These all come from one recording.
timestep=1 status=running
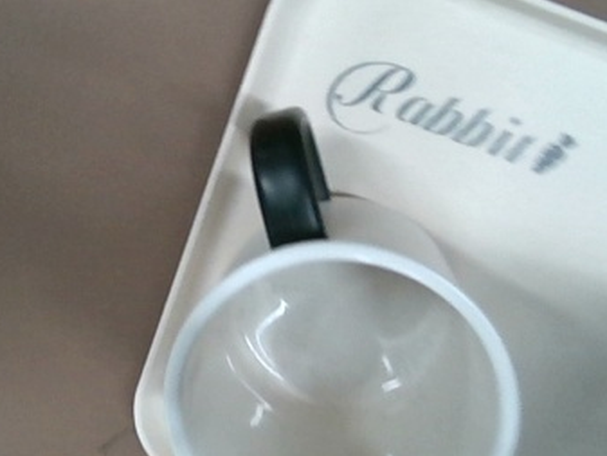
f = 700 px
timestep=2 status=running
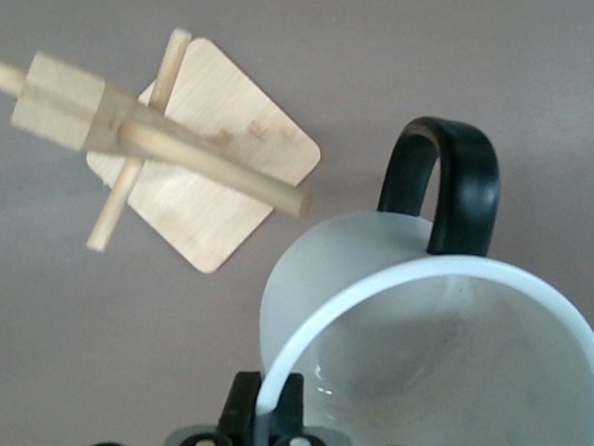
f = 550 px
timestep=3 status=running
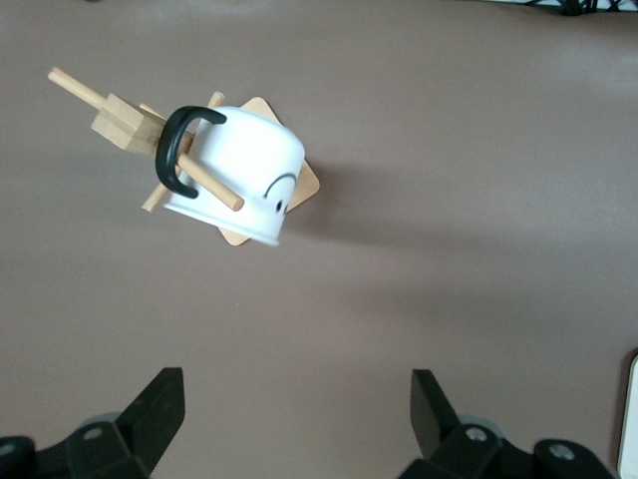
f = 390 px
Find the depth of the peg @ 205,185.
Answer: 25 centimeters
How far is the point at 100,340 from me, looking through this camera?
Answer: 61 centimeters
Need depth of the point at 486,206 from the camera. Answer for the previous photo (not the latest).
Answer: 13 centimeters
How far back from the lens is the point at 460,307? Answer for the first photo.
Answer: 18 centimeters
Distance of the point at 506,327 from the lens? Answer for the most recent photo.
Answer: 57 centimeters
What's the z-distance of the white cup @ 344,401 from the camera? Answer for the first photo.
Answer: 27 centimeters
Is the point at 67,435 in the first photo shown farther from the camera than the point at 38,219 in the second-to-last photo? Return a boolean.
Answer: false
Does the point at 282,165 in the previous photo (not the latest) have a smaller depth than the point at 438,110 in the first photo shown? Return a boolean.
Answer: false
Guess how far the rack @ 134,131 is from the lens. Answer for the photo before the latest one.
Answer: 20 centimeters
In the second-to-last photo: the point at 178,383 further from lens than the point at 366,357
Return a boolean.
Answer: true
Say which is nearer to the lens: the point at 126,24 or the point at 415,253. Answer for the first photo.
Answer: the point at 415,253
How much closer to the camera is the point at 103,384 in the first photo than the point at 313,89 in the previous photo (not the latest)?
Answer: 23 centimeters
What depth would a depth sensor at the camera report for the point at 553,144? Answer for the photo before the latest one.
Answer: 52 centimeters
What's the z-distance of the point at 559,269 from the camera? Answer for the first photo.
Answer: 26 centimeters
